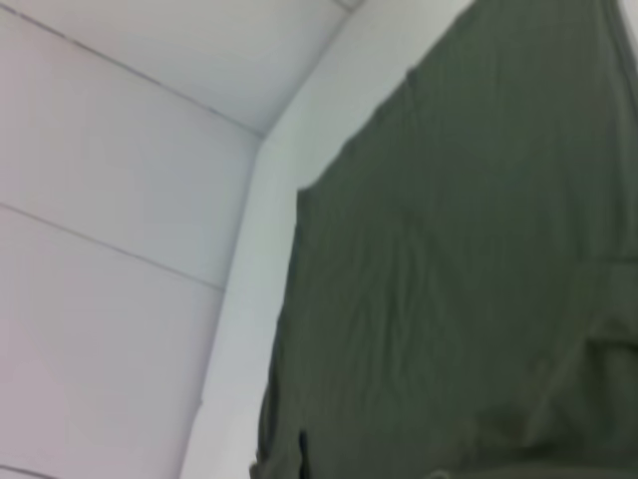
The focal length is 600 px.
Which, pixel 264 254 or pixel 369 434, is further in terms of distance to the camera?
pixel 264 254

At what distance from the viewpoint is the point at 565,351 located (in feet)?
1.140

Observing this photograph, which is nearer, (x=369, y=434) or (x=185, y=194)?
(x=369, y=434)

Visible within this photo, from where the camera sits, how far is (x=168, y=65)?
126.0 centimetres

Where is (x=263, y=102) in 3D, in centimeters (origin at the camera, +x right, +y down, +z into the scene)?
(-13.1, -30.0, 130.1)

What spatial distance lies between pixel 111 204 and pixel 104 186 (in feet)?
0.129

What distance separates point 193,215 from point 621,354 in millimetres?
1023

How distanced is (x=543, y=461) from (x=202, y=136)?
1120 millimetres

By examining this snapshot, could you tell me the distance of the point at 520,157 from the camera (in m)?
0.456

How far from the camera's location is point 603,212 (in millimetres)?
359

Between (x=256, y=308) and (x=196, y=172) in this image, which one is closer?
(x=256, y=308)

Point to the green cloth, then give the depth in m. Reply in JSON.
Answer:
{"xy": [469, 280], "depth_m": 0.457}

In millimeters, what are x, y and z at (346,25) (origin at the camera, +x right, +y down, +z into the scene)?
(39, -386, 1082)

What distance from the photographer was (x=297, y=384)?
677mm

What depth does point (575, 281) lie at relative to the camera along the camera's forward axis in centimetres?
36.0

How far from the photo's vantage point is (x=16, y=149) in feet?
3.635

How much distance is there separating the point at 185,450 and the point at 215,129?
2.246 feet

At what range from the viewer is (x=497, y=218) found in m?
0.453
